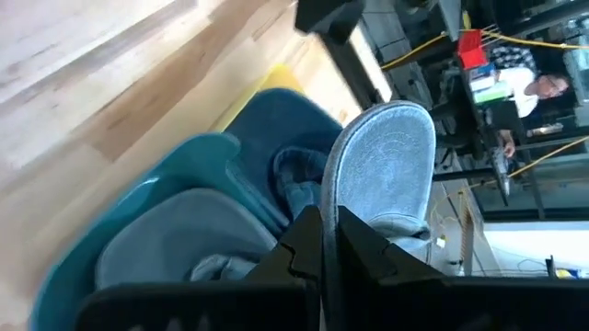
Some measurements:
greater camera distance (the point at [487, 131], the point at [238, 176])	the point at [487, 131]
the point at [469, 243] depth estimate	422 cm
far object the point at [451, 212] vs the point at [376, 83]	the point at [451, 212]
lens-to-point at [338, 222] distance	9 cm
the point at [168, 119] depth estimate	34 cm
the point at [238, 176] / the point at [451, 212] distance	421 cm
